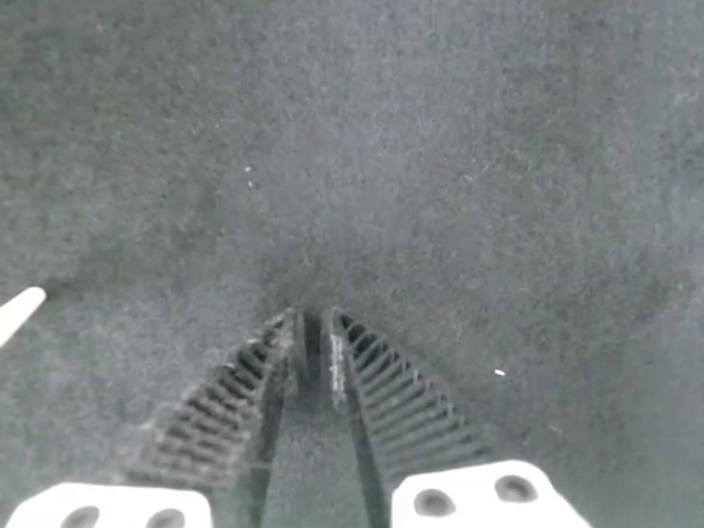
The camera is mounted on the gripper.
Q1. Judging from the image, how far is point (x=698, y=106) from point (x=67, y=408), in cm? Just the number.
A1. 17.5

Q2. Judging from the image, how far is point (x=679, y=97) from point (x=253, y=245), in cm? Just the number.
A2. 11.6

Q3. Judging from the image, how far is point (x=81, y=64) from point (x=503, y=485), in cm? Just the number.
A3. 11.6

